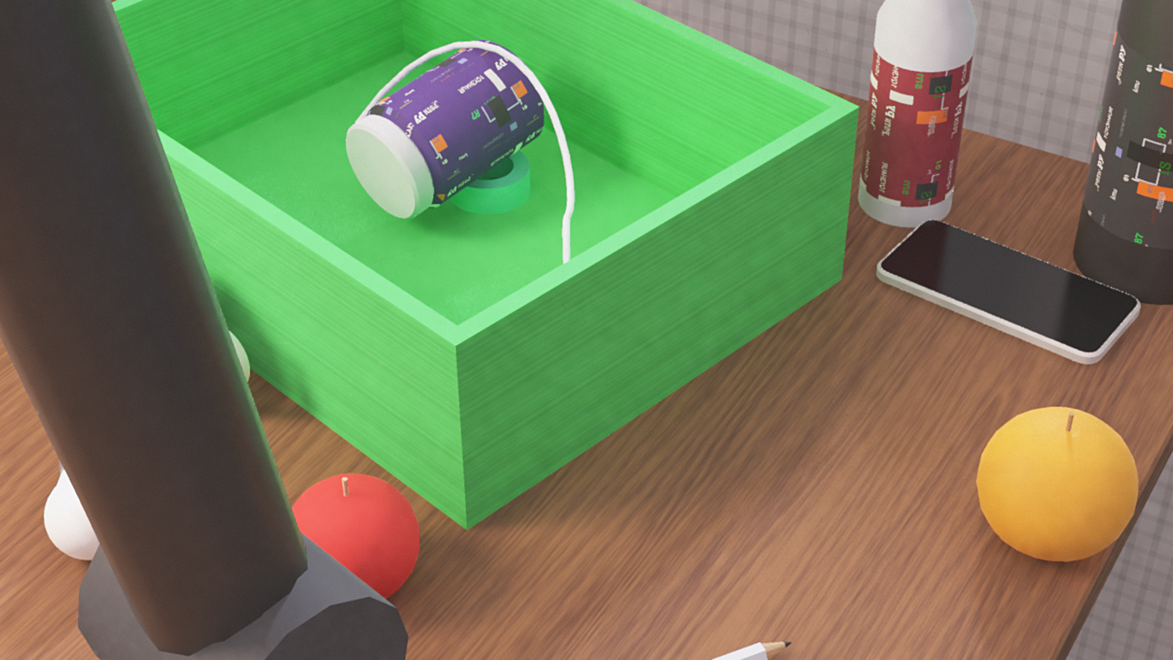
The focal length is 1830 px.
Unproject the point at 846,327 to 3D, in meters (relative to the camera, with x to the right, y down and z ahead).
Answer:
(0.150, -0.002, 1.058)

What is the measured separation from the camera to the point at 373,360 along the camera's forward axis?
3.020ft

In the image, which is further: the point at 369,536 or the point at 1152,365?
the point at 1152,365

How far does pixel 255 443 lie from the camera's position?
24.99 inches

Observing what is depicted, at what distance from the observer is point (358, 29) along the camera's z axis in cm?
126.2

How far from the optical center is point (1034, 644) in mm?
867

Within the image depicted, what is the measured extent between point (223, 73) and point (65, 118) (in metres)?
0.70

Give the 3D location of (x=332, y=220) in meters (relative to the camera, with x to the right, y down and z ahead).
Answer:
(-0.158, -0.068, 1.140)

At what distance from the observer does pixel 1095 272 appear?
1085mm

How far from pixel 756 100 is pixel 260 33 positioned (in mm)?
347

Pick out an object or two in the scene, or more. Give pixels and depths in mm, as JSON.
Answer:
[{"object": "jar", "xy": [444, 131], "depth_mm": 1080}]

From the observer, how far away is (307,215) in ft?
3.75

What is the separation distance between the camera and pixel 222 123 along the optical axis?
1.21m

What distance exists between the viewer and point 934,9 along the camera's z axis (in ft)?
3.45

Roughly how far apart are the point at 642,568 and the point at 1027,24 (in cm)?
76.7

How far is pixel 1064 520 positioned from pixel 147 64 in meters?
0.63

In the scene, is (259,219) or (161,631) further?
(259,219)

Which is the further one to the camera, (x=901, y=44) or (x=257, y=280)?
(x=901, y=44)
